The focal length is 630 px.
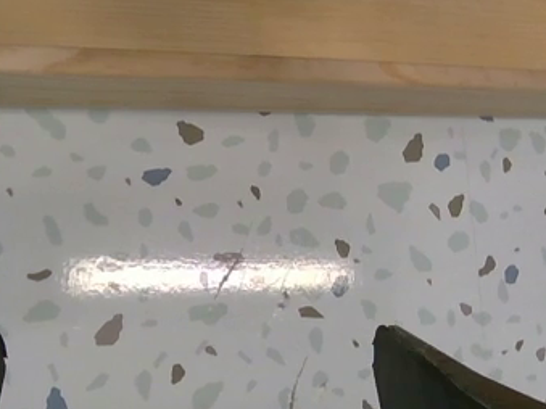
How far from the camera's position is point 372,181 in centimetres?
46.3

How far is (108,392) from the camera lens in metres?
0.363

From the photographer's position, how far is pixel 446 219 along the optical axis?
47.9 cm

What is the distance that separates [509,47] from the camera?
53.3cm

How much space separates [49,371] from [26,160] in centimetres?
12.8

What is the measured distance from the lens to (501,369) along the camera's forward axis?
46.7 cm

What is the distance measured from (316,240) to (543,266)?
0.637 ft

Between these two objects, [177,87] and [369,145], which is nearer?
[177,87]

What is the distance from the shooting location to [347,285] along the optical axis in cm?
43.6

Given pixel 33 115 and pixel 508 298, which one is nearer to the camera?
pixel 33 115

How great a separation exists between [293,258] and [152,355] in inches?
4.53

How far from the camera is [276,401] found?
39.9 centimetres

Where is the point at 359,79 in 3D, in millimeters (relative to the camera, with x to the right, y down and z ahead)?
(55, -80, 415)

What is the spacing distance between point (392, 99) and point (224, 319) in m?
0.193

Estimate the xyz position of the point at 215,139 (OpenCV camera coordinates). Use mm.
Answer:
(-40, -44, 425)

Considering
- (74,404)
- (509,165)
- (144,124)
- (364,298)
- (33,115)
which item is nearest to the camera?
(74,404)

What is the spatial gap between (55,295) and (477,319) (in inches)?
11.81

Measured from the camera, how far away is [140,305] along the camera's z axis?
0.382 m

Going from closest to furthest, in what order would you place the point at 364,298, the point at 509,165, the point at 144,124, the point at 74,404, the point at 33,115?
the point at 74,404 → the point at 33,115 → the point at 144,124 → the point at 364,298 → the point at 509,165

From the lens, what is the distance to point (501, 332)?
0.474 m

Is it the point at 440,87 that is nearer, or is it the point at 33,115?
the point at 33,115

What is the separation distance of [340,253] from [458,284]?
3.82 inches

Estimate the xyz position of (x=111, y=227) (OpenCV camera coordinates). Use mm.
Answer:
(-101, 15, 386)
